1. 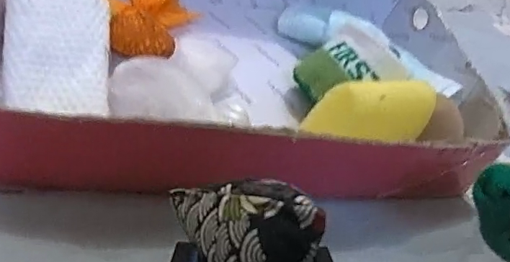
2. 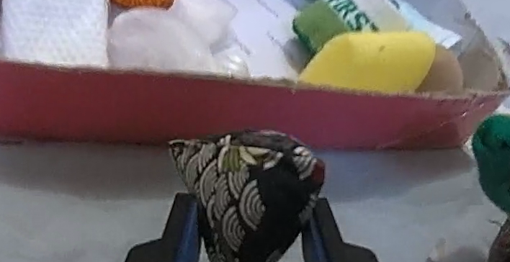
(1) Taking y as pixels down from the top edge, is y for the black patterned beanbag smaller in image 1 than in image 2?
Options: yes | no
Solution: no
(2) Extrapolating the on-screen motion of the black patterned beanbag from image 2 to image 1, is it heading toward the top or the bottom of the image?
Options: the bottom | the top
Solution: the bottom
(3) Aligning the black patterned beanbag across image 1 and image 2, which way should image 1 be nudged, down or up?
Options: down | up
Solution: up
